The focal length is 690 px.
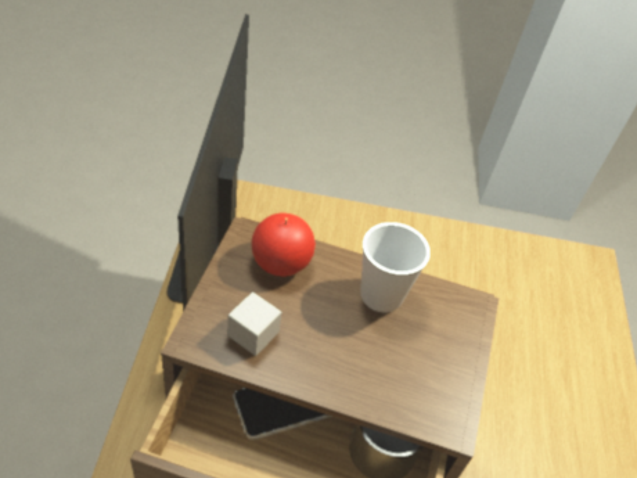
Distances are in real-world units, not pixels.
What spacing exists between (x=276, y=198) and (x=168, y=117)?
4.048 ft

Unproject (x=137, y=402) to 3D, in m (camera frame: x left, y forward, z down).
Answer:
(0.320, 1.215, 0.289)

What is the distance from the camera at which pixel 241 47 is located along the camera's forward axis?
126.4cm

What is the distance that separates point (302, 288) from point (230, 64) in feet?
1.57

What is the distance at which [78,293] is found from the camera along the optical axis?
6.822 ft

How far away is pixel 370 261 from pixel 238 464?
29.7cm

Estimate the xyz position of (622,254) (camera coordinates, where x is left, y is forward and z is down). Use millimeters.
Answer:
(-1090, 2461, 55)

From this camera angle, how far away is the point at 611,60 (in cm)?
205.0

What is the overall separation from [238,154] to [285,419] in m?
0.74

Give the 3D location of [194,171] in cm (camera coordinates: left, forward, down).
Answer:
(18.0, 100.7, -9.9)

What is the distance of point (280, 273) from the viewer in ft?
2.91

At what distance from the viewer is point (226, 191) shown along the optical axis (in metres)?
1.24

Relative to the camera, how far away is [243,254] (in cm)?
93.5

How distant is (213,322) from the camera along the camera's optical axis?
2.812 feet

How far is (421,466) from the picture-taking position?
2.833ft

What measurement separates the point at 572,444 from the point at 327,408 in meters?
0.68

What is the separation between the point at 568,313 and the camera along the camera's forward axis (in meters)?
1.46

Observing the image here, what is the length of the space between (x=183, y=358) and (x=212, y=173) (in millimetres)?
416
